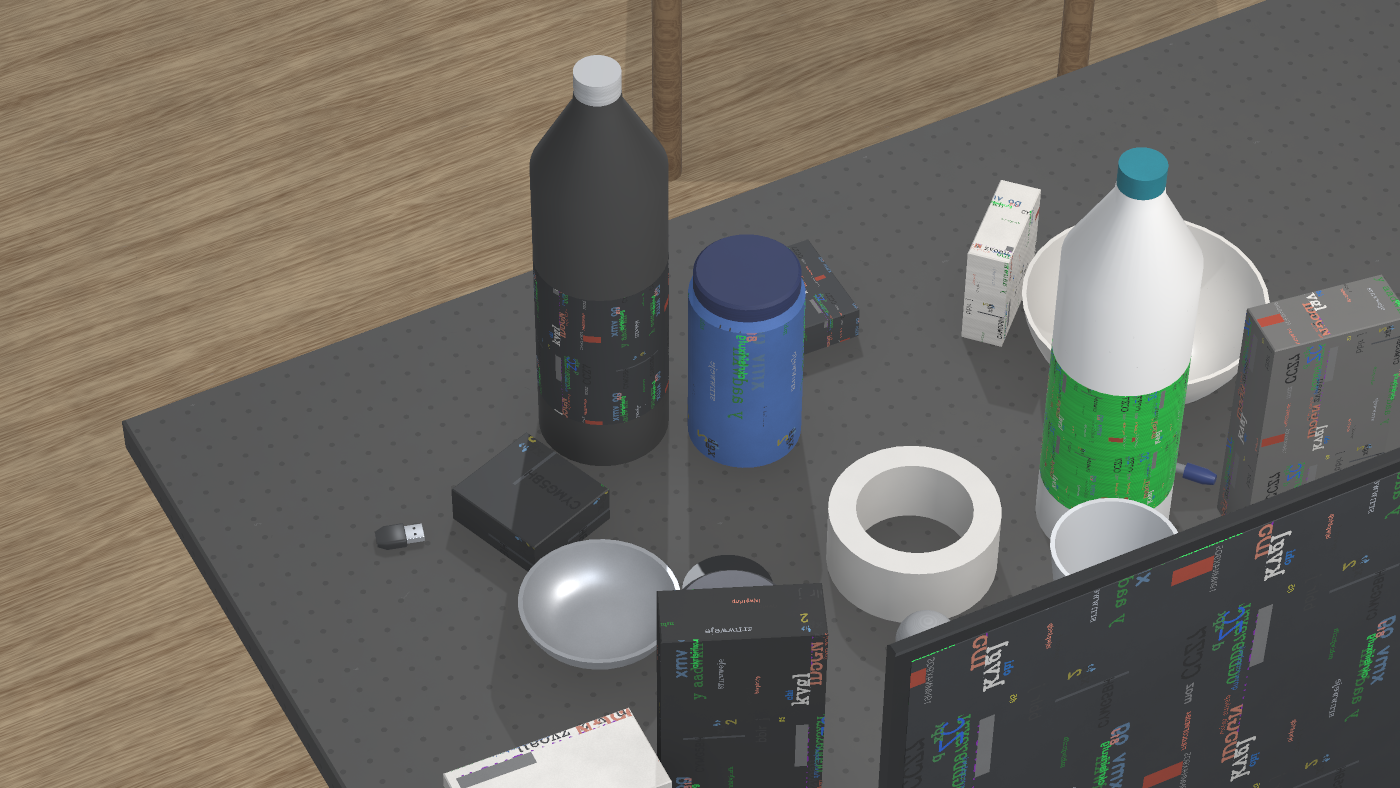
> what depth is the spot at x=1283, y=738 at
The depth is 2.01 m.
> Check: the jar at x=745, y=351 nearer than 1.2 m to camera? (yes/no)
No.
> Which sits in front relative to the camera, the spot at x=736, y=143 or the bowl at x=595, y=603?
The bowl at x=595, y=603 is the nearer one.
